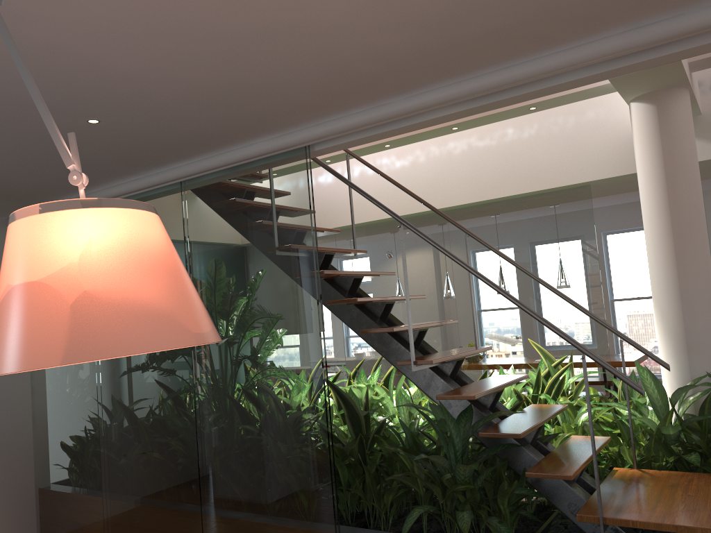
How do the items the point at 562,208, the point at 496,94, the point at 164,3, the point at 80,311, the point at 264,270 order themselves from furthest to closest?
the point at 562,208, the point at 264,270, the point at 496,94, the point at 164,3, the point at 80,311

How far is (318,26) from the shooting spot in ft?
6.39

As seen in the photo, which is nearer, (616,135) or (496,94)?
(496,94)

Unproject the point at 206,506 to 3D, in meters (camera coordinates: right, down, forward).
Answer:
(-0.82, 1.33, 3.40)

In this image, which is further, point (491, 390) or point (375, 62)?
point (491, 390)

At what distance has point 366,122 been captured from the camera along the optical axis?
2761 mm

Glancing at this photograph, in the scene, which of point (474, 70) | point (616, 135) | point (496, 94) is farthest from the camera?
point (616, 135)

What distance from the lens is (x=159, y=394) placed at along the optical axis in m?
3.64

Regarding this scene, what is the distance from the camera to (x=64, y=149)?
1020 millimetres

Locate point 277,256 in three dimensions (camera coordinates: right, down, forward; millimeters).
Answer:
(-400, -52, 3152)

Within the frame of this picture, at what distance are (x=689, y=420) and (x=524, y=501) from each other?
3.14 ft

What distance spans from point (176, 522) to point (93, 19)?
2.81 metres

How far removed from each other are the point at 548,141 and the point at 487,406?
8.03ft

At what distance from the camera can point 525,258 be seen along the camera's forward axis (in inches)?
195

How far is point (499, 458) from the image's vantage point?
3.00 m

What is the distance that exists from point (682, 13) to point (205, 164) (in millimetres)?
2296

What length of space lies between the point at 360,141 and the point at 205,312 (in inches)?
84.4

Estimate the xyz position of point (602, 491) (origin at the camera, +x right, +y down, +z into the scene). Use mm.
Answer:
(1132, 1030, 2823)

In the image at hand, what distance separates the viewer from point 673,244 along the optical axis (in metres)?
3.49

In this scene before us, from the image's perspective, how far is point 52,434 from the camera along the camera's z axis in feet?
14.2

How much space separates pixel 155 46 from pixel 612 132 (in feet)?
11.6

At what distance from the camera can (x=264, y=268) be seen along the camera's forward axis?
3.20m

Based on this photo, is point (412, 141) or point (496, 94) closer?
point (496, 94)
